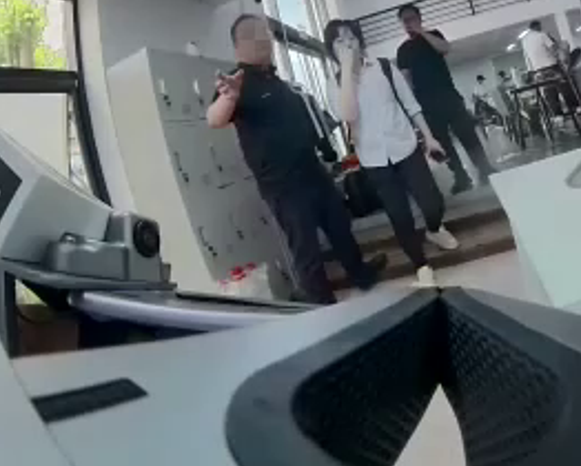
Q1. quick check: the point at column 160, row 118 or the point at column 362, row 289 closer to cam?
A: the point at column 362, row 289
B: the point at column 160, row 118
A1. B

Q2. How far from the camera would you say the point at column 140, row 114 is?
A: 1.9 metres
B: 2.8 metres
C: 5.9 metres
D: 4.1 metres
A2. A

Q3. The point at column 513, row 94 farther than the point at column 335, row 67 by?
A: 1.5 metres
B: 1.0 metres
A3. B

